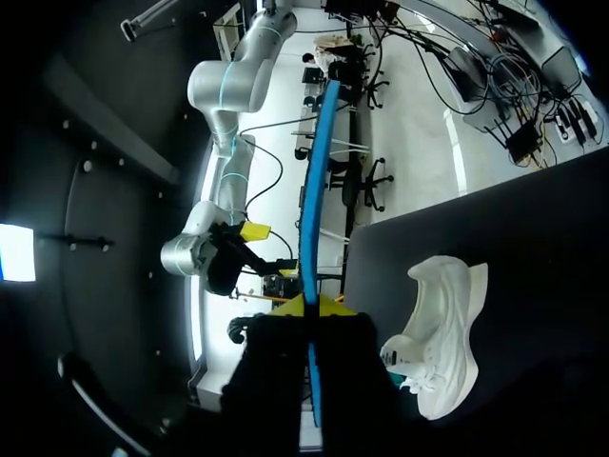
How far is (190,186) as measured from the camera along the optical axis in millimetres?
3229

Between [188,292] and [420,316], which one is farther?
[188,292]

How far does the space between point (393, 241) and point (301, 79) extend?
4553mm

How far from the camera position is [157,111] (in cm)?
235.8

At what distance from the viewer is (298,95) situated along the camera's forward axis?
11.885 ft

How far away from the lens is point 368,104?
2715 mm

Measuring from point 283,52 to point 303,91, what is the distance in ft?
4.944

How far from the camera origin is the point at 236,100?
1.123 ft

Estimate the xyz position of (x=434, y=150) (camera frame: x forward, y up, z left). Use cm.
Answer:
(134.3, 60.8, -104.2)

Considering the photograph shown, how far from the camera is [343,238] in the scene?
3.435 meters

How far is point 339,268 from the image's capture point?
11.409 ft

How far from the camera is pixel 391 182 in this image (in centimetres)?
214.4

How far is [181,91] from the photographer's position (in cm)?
281.9

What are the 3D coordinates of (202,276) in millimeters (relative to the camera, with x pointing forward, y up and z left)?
(307, -91, 185)

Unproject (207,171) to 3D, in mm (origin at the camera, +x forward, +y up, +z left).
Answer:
(3120, 921, 1758)

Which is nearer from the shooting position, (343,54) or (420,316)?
(420,316)

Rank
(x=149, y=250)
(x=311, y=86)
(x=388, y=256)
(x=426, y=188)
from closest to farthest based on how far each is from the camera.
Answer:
(x=388, y=256)
(x=426, y=188)
(x=149, y=250)
(x=311, y=86)

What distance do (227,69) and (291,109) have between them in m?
3.865

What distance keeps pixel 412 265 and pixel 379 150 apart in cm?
248.8

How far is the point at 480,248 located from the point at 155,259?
4033 millimetres

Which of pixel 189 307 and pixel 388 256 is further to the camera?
pixel 189 307

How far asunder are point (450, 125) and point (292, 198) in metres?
2.755

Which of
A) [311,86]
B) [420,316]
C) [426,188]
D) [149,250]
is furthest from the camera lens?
[311,86]
